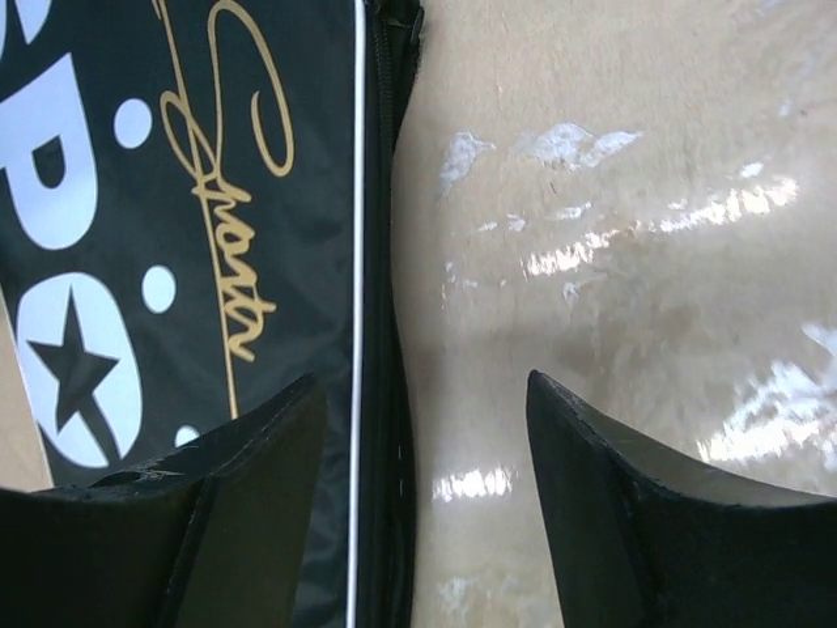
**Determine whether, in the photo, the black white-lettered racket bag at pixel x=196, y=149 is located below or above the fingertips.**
Above.

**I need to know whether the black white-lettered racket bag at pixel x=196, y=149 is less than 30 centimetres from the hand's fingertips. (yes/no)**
Yes.

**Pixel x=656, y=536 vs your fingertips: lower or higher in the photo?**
Lower.

